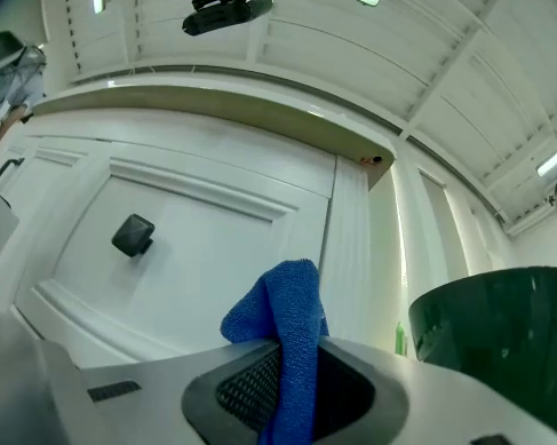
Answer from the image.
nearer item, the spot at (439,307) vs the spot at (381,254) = The spot at (439,307).
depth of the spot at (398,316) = 80 centimetres.
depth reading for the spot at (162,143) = 20 centimetres.
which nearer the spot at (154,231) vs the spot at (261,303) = The spot at (261,303).
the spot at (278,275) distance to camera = 10 centimetres.
